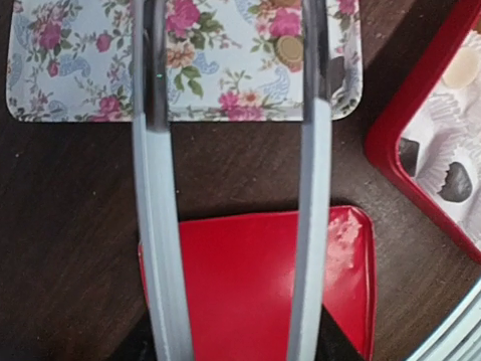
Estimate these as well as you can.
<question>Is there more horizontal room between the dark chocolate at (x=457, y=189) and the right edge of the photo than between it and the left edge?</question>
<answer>no</answer>
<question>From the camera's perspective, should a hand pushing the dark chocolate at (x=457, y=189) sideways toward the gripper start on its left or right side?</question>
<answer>right</answer>
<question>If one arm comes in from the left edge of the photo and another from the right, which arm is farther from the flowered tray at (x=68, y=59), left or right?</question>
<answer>right</answer>
